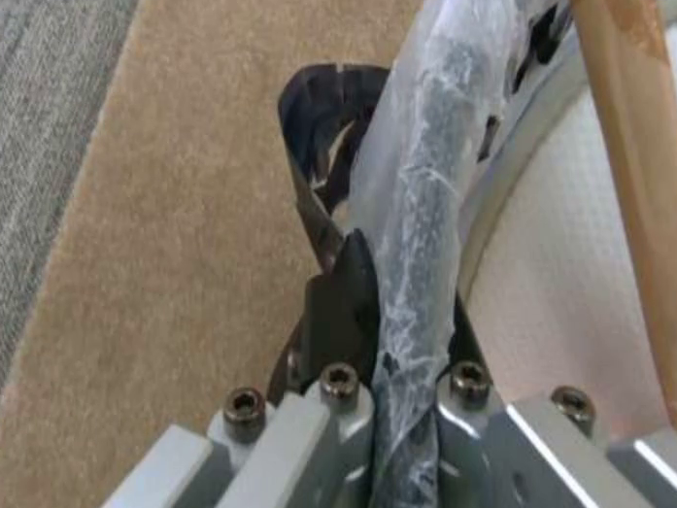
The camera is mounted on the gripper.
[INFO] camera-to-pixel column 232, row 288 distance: 44.9 cm
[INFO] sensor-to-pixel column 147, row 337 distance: 42.0 cm
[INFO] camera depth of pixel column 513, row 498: 8.4 cm
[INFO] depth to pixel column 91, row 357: 40.6 cm
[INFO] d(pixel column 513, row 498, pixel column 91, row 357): 40.6 cm
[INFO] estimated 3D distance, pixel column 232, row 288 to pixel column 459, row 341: 36.5 cm
